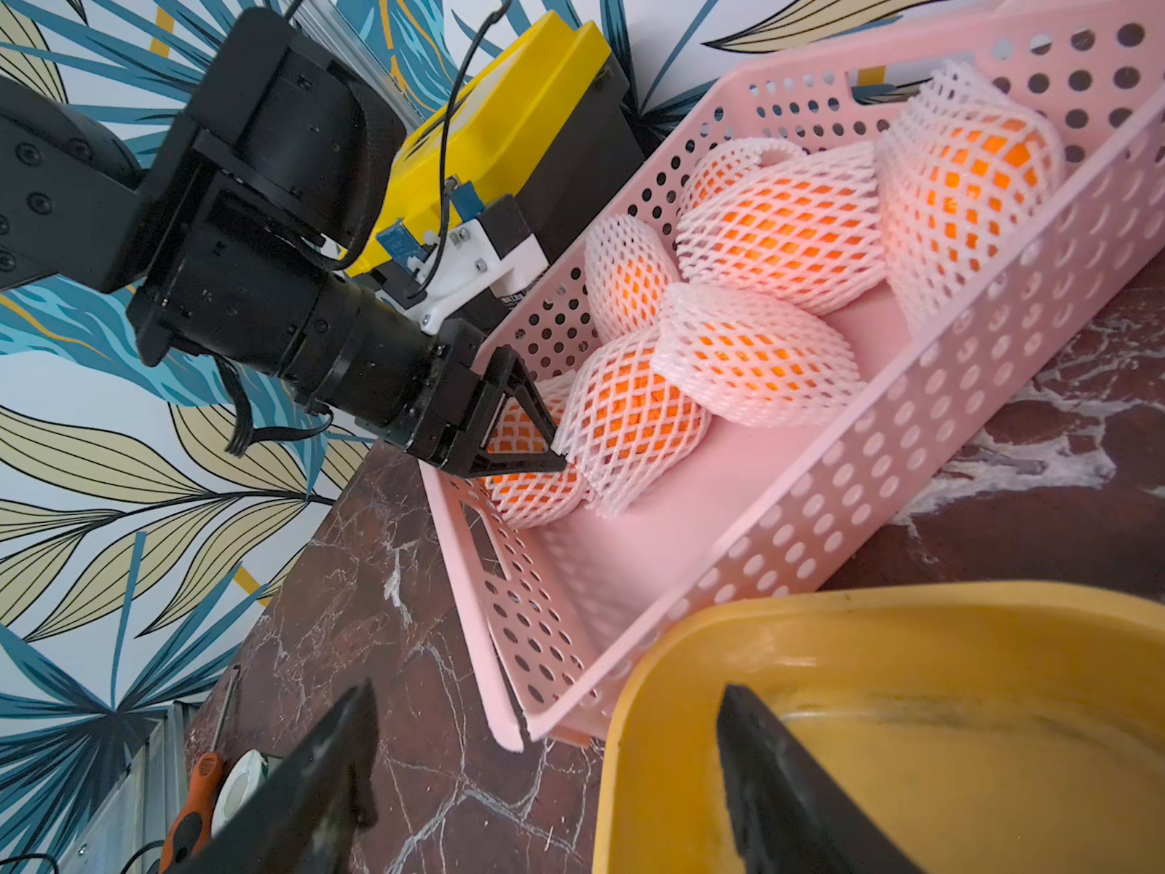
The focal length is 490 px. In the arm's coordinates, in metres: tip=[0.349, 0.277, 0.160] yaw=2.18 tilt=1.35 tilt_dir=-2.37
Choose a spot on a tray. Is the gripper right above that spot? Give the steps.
Tray: pixel (837, 604)
Where the gripper would land: (792, 850)
Offset right in the picture ≈ 0.050 m
Offset up in the picture ≈ 0.041 m
Picture right, in the arm's axes = (cos(yaw), sin(yaw)) = (cos(2.18), sin(2.18)) = (-0.572, 0.820)
Picture up, in the arm's axes = (-sin(yaw), cos(yaw)) = (-0.820, -0.572)
Move = offset right · picture right + offset up · picture up = 0.050 · (-0.572, 0.820) + 0.041 · (-0.820, -0.572) = (-0.062, 0.018) m
Goal = tip + move = (0.349, 0.277) + (-0.062, 0.018) = (0.287, 0.295) m
Distance to move = √((-0.062)² + 0.018²) = 0.065 m
Lined up (within 0.02 m)? 0.065 ≥ 0.02, so no
